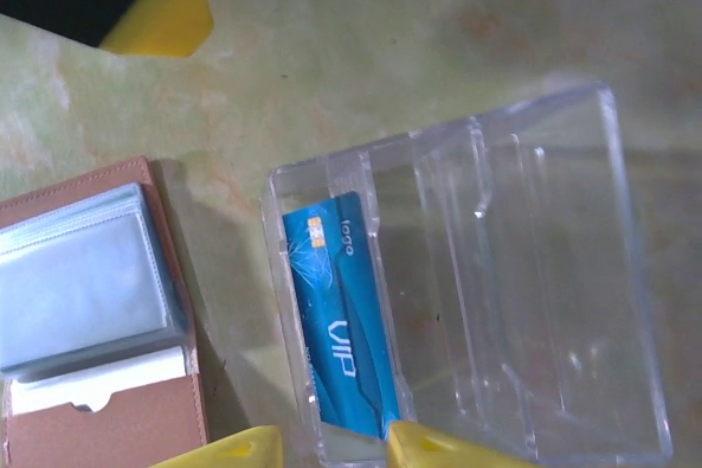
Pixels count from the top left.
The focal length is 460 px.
Operator: Is the tray @ (536, 312) closer to the image's right edge than to its left edge?
Robot: Yes
Operator: To reach the tray @ (536, 312) from the image centre, should the gripper move away from or towards the image's left edge?
Robot: Away from
Operator: To find the card holder @ (100, 454) in a copy of this photo rotated 180 degrees, should you look on the right or left?
Robot: Right
